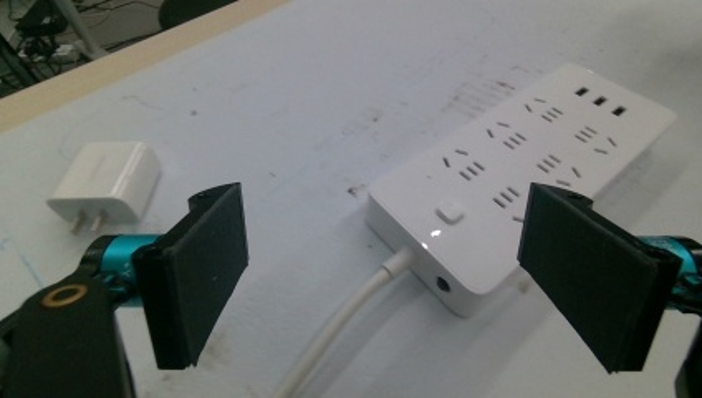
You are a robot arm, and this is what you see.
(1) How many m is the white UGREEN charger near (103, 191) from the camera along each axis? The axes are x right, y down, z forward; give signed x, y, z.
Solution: (-0.145, -0.004, 0.209)
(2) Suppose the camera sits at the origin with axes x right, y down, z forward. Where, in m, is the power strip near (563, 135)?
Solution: (0.140, -0.042, 0.235)
